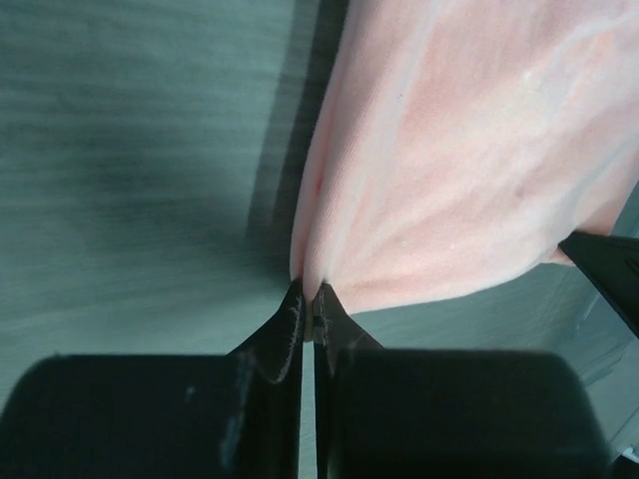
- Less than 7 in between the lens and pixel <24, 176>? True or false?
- True
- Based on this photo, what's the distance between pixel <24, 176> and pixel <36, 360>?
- 2.3 in
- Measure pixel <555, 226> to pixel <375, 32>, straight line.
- 7.0 in
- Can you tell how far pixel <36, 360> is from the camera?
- 4.4 in
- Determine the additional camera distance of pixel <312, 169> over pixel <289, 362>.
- 2.0 in
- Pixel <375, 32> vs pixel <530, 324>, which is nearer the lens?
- Pixel <375, 32>
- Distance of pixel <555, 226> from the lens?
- 9.0 in
